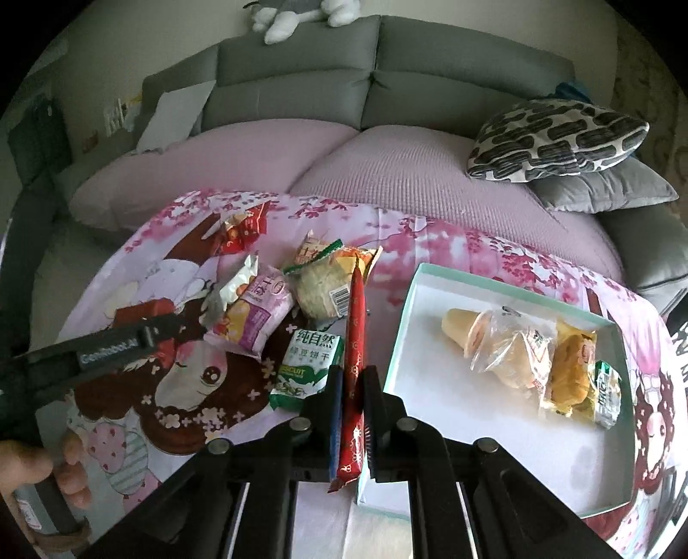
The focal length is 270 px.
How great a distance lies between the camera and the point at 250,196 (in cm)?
41.7

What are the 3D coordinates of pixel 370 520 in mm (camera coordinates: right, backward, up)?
(16, -149, -163)

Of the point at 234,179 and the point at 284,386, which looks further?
the point at 234,179

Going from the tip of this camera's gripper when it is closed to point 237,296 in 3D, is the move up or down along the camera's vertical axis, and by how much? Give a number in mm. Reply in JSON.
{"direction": "up", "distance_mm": 43}

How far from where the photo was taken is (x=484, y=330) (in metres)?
0.200

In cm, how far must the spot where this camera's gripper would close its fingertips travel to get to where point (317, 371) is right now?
8.0

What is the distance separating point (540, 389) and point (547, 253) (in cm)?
26.9

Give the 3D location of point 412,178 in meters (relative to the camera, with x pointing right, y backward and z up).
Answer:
(0.117, -0.441, 0.230)

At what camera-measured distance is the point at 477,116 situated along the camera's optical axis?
626 mm

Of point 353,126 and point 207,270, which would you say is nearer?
point 207,270

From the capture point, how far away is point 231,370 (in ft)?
0.748

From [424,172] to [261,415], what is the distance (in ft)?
1.579

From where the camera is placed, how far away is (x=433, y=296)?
274 mm

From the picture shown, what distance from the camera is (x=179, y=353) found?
236 millimetres

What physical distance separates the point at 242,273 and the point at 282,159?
45.6cm

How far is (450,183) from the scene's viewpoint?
0.428 metres

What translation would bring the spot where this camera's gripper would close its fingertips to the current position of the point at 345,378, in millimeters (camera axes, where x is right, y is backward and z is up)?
(-3, 21, 5)

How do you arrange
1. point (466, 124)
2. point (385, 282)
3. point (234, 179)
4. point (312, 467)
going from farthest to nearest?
point (466, 124), point (234, 179), point (385, 282), point (312, 467)

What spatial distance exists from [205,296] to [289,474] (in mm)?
274

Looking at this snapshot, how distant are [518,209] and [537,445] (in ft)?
1.298

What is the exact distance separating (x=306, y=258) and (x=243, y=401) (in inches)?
6.13

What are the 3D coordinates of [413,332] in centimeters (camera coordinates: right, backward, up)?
(6.2, -24.9, -2.8)

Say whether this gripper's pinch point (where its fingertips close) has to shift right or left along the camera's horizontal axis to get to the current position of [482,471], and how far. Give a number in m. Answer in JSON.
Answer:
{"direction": "right", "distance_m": 0.034}

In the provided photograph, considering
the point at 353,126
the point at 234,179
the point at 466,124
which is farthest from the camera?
the point at 353,126

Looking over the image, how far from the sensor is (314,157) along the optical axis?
60.2 centimetres

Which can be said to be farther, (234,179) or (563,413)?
(234,179)

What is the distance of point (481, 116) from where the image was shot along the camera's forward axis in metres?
0.621
